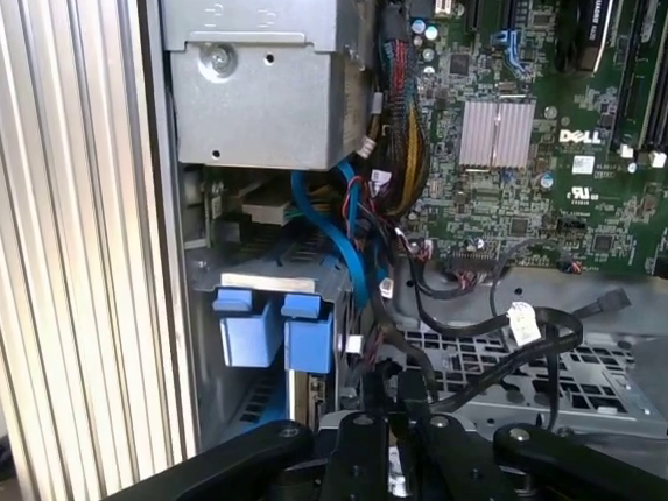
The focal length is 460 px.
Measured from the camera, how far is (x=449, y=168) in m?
0.311

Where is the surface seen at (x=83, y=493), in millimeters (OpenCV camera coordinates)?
(-268, 260, 499)

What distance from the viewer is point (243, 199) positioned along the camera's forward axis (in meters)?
0.252

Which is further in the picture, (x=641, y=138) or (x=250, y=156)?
(x=641, y=138)

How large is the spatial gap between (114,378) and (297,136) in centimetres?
36.6

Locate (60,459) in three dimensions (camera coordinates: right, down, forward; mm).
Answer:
(-286, 219, 489)

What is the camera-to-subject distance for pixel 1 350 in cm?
45.7

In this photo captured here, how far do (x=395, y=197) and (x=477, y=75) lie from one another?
0.348 ft

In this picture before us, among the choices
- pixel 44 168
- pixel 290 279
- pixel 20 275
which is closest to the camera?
pixel 290 279

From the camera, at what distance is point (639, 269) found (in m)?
0.313

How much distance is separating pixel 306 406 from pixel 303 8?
179 millimetres

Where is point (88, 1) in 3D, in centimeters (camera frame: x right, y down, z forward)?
(-18.1, -18.3, 34.1)

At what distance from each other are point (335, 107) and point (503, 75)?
16.0 centimetres

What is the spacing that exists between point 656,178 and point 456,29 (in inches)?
6.43

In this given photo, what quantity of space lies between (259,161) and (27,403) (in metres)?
0.444

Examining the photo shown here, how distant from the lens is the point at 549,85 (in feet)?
0.934

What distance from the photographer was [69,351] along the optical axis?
442 millimetres

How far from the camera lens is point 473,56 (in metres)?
0.287

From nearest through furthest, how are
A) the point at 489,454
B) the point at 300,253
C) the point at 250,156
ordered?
the point at 489,454, the point at 250,156, the point at 300,253

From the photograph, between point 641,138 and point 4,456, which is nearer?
point 641,138

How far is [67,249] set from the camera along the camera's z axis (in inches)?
16.15

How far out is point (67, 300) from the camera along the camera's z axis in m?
0.424

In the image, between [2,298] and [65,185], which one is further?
[2,298]
